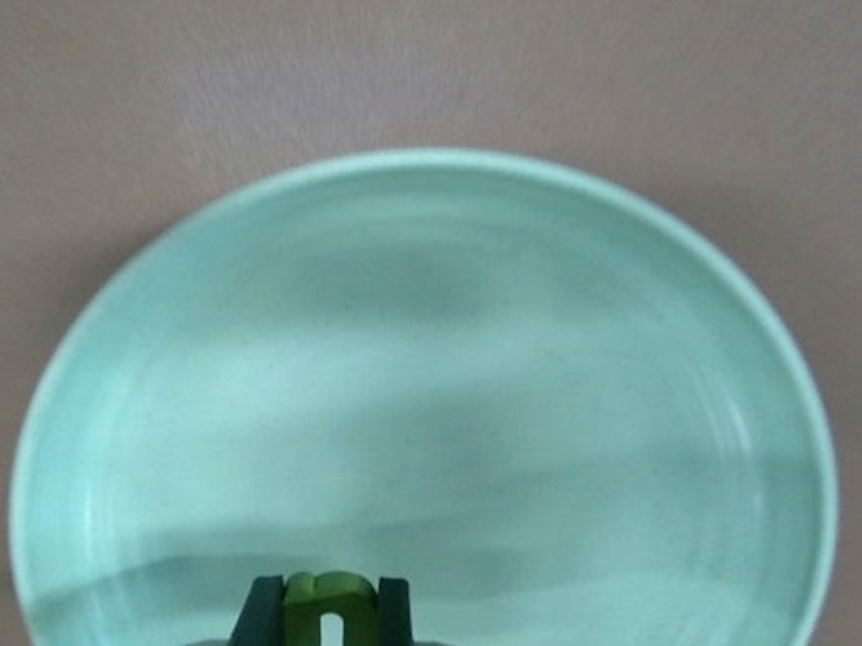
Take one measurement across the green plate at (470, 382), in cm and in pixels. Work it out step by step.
Actual size ≈ 18.1 cm
Opposite edges: (42, 378), (835, 500)
Size in the image = sqrt((835 - 42)^2 + (500 - 378)^2) = 802 px
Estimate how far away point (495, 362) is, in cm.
16.2
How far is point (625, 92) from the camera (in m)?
0.15
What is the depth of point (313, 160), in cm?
15.3
